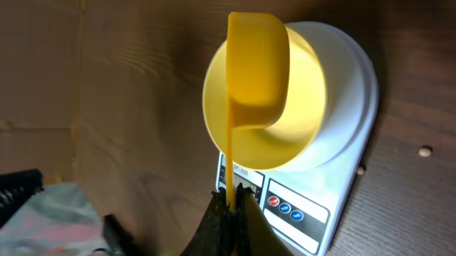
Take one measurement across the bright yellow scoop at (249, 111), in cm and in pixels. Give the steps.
Physical size ≈ 2.7 cm
Endpoints: (226, 111), (282, 111)
Size in pixels = 282 − 226 = 56 px
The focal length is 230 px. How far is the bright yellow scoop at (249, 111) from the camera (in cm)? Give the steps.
Depth = focal length × physical size / size in pixels = 230 × 2.7 / 56 = 11.1 cm
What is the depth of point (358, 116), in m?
0.18
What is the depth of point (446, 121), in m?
0.17
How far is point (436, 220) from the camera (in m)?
0.18
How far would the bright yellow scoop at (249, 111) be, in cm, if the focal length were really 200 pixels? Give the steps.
Depth = focal length × physical size / size in pixels = 200 × 2.7 / 56 = 9.6 cm
